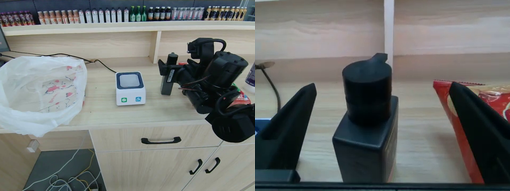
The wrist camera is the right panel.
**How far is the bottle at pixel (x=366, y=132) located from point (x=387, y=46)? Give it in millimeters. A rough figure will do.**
277 millimeters

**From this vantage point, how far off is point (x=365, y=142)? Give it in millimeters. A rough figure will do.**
108 millimeters

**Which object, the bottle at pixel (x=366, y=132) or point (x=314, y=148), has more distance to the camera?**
Point (x=314, y=148)

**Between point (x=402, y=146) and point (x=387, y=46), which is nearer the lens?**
Point (x=402, y=146)

